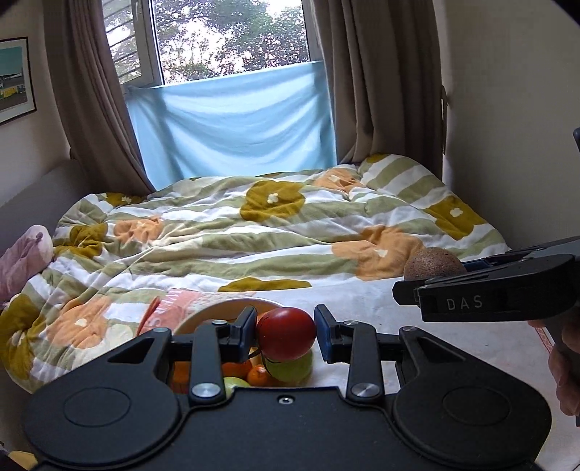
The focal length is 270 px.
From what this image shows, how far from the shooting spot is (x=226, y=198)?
43.71 inches

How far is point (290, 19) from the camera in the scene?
3.475 feet

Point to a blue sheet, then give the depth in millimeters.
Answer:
(235, 123), 1385 millimeters

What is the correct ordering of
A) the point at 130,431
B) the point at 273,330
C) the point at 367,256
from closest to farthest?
the point at 130,431, the point at 273,330, the point at 367,256

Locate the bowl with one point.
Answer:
[203,315]

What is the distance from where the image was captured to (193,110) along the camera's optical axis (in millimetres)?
1321

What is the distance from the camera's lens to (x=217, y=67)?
1.211 m

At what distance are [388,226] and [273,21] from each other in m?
1.251

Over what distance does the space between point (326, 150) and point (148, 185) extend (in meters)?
1.074

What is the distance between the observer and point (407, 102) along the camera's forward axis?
1.123 meters

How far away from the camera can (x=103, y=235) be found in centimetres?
93.0

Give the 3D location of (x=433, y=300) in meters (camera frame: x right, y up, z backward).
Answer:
(0.075, -0.025, -0.122)

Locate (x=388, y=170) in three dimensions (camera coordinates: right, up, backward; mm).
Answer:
(450, 355, -1091)

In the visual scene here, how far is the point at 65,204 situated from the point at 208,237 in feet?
3.080

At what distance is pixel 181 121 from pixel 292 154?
68.4 centimetres

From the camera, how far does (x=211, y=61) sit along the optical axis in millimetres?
1186

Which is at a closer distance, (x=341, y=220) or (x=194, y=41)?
(x=341, y=220)

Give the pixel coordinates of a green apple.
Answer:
[292, 367]

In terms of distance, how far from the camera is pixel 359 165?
1284 mm

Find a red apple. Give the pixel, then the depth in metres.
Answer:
(286, 333), 0.130 metres

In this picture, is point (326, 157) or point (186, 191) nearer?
point (186, 191)
